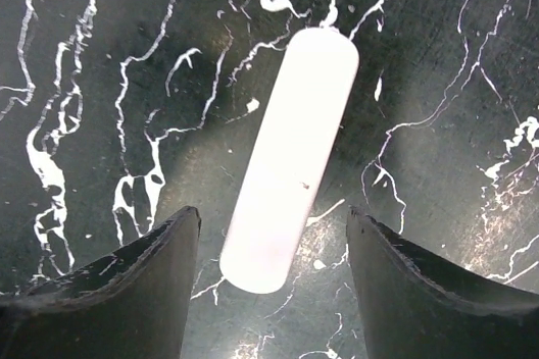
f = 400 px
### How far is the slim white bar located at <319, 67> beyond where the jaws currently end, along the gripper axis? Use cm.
I'd say 4.3 cm.

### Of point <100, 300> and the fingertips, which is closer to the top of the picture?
The fingertips are nearer the top of the picture than point <100, 300>.

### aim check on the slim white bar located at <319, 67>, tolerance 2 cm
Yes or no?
no

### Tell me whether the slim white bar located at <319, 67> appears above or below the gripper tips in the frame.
In the frame, the slim white bar located at <319, 67> is above the gripper tips.

